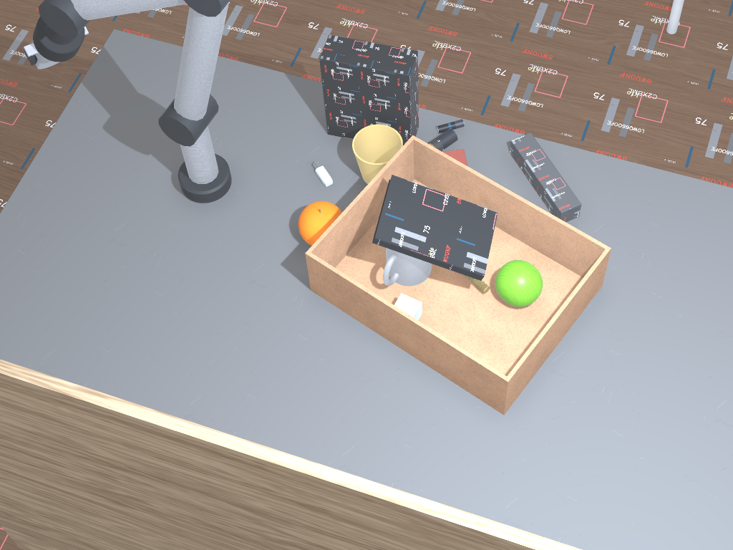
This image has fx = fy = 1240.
Operator: In this image, is the box at pixel (545,177) over 1 meter away from the camera? Answer yes or no.
Robot: yes
Operator: In this image, is the cup at pixel (375,149) over 5 meters away from the camera? Answer yes or no.
Robot: no
Operator: In this image, is the spot at (369,282) over 1.1 meters away from the camera? Answer yes or no.
Robot: yes
Operator: In this image, is the battery at pixel (450,126) over 3.8 meters away from the camera? Answer yes or no.
Robot: no
Operator: In this image, is the spot at (660,49) over 1.7 meters away from the camera? Answer yes or no.
Robot: yes
Operator: In this image, is the spot at (567,287) over 5 meters away from the camera? Answer yes or no.
Robot: no
